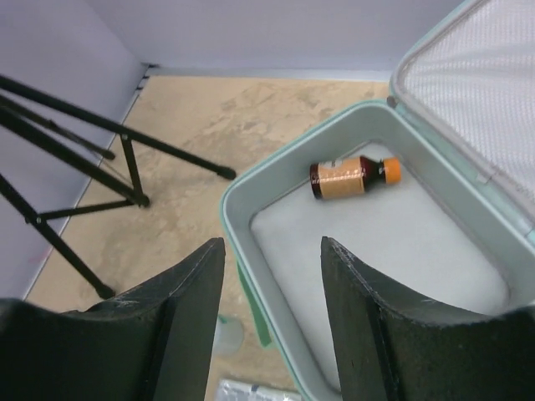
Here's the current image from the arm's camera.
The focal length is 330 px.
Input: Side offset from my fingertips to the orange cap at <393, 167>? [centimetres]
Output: About 13.3 centimetres right, I think.
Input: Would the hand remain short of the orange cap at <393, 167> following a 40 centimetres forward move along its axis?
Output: Nope.
